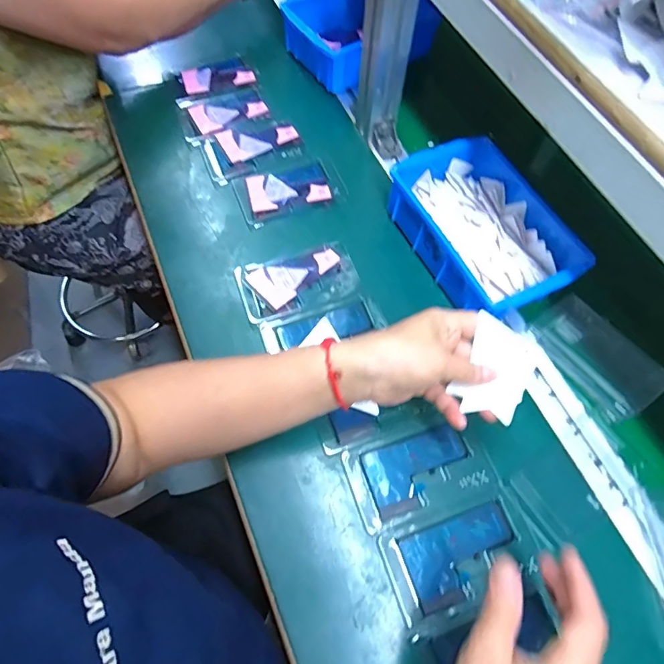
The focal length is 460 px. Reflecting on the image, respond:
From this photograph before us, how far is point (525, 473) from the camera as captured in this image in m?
0.416

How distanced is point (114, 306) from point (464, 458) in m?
1.061

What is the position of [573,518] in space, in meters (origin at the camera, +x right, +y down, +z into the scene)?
(0.212, 0.163, 0.403)

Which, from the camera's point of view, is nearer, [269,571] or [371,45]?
[269,571]

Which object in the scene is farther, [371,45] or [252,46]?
[252,46]

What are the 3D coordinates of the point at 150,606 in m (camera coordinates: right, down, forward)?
(-0.092, 0.139, 0.233)

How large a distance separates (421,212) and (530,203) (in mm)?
132

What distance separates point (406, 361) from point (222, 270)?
26.0 cm

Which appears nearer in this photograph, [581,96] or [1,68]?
[581,96]

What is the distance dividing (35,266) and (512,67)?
2.445ft

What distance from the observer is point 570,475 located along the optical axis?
421 mm

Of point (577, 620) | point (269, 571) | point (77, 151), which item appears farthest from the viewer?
point (77, 151)

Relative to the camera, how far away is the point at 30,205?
680 mm

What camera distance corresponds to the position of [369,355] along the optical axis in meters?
0.345

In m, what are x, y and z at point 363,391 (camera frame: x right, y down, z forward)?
(0.025, 0.046, 0.356)

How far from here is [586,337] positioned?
1.601 ft

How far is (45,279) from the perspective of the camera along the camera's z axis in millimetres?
1132

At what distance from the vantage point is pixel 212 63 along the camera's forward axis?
0.670 meters

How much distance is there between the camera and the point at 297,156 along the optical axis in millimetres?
581

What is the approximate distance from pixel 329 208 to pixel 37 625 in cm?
47.1

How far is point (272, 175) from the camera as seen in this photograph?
1.859ft

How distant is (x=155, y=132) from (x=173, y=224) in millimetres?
180

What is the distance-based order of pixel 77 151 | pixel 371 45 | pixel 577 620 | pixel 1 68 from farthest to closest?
pixel 77 151, pixel 1 68, pixel 371 45, pixel 577 620
